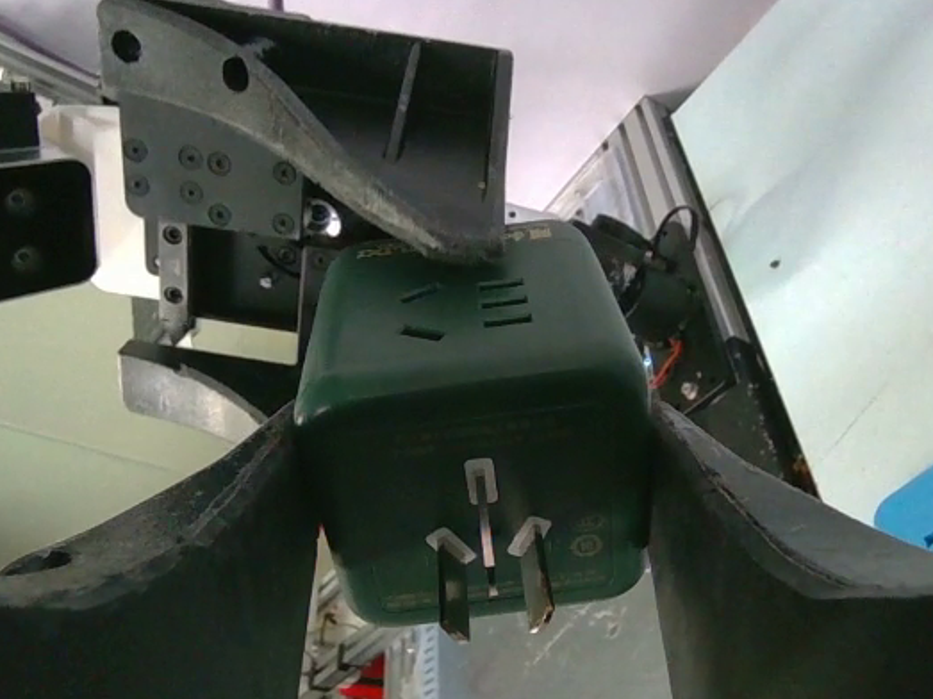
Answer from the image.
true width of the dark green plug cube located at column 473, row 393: 0.054 m.
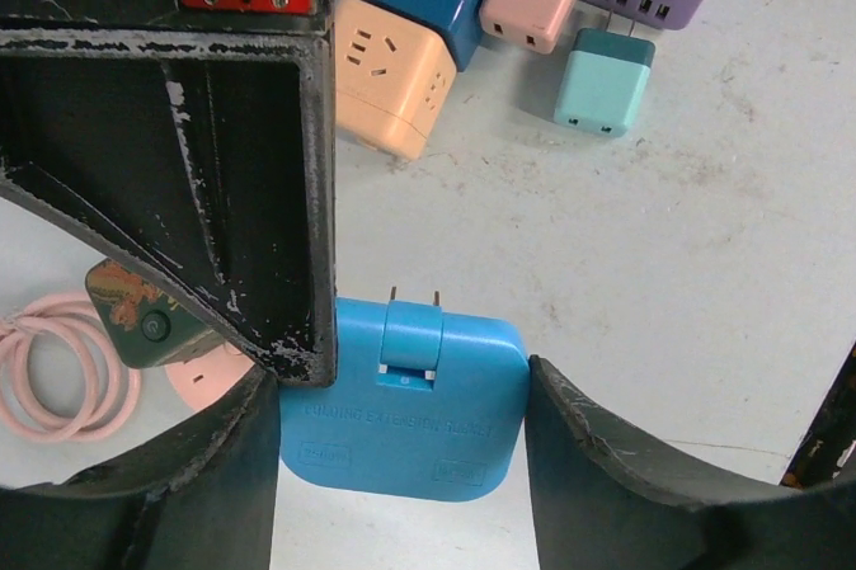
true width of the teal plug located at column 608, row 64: 0.040 m.
